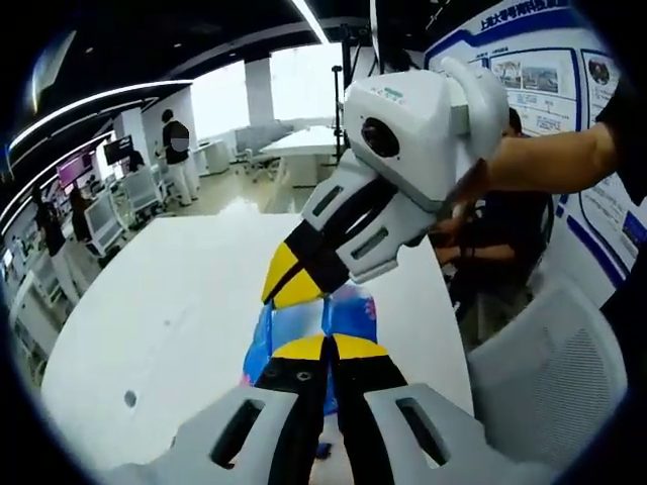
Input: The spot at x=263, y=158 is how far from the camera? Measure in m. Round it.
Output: 3.45 m
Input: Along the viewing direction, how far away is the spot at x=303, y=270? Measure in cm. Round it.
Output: 14 cm
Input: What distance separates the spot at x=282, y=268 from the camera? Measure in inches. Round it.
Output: 6 in
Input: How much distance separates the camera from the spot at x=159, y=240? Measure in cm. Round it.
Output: 63 cm
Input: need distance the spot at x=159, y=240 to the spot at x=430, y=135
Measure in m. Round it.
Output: 0.89 m
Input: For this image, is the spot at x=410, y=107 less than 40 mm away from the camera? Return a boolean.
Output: False
